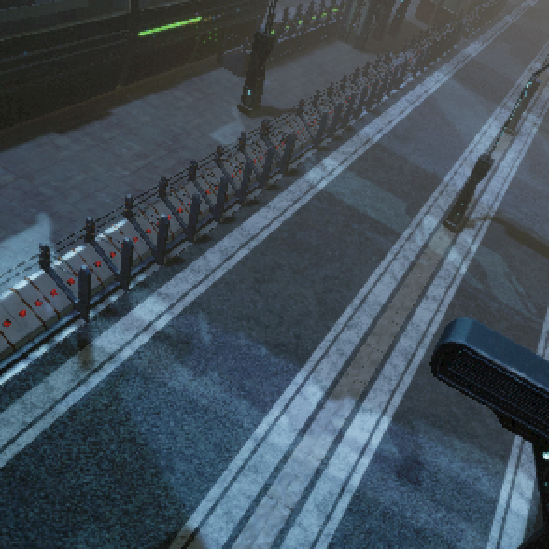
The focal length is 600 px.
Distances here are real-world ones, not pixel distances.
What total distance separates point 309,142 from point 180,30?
5.01m

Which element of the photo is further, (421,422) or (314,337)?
(314,337)

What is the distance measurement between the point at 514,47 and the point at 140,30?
29.0 m

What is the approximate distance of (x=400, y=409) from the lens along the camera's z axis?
41.6 ft

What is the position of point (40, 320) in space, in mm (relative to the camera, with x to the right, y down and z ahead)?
(-4100, 953, 11847)

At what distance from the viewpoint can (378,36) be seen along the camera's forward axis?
3095 centimetres

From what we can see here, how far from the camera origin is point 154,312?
1321 cm

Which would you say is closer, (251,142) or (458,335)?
(458,335)

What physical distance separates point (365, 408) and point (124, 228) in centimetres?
638

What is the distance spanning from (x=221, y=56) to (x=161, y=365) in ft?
47.3

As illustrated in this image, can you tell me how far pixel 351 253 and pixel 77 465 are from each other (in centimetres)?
939

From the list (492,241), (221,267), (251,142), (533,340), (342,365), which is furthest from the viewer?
(492,241)

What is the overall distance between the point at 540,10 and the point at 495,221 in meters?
39.9

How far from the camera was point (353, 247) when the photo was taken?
673 inches

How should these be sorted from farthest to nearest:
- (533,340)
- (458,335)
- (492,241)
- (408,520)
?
(492,241) > (533,340) > (408,520) > (458,335)

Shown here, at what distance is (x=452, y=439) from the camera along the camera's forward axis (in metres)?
12.3

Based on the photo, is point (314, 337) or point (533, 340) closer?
point (314, 337)

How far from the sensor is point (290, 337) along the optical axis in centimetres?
1364

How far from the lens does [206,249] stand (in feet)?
50.2

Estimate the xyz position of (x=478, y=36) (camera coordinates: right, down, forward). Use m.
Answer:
(12.90, -14.50, 38.68)

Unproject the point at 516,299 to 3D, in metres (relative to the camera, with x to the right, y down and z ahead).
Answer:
(7.33, 0.72, 17.34)

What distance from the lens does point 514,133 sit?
28.0 meters

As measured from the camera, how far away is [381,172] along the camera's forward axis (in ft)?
69.0
